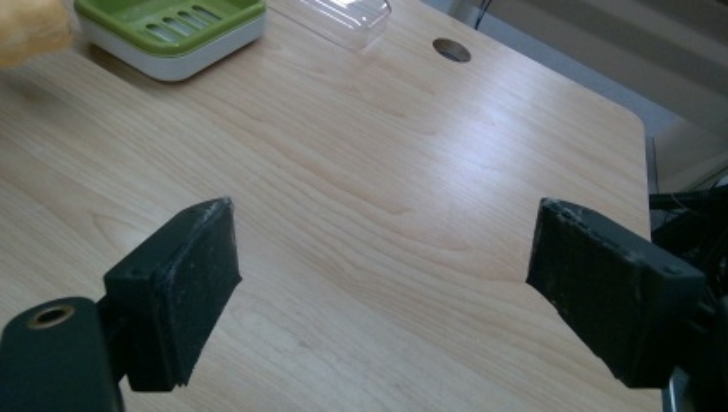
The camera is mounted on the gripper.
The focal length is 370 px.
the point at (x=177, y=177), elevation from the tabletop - 0.000 m
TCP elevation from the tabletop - 0.122 m
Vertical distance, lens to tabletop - 0.210 m
